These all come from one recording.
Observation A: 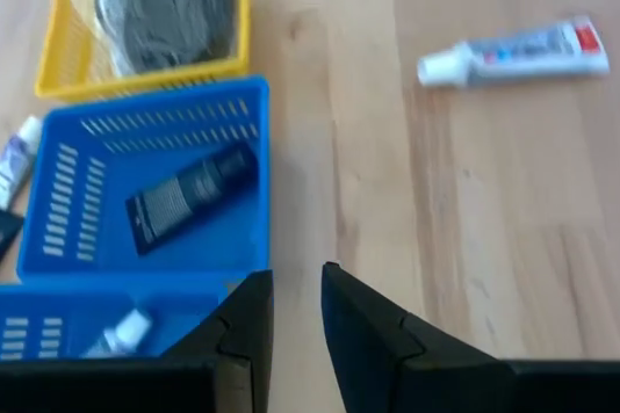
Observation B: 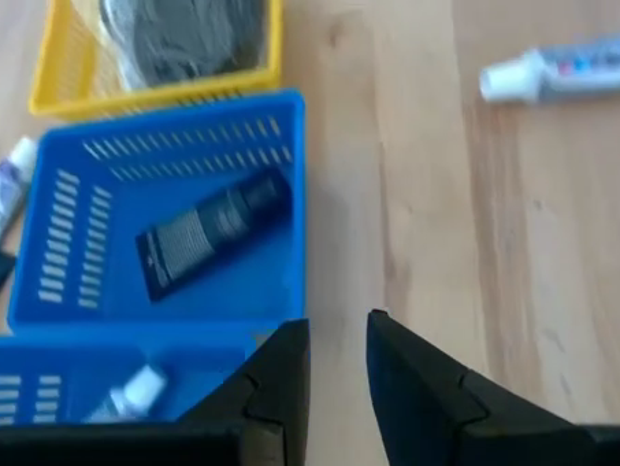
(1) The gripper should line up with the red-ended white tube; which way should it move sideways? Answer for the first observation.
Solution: Right
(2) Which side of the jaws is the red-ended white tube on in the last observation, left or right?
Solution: Right
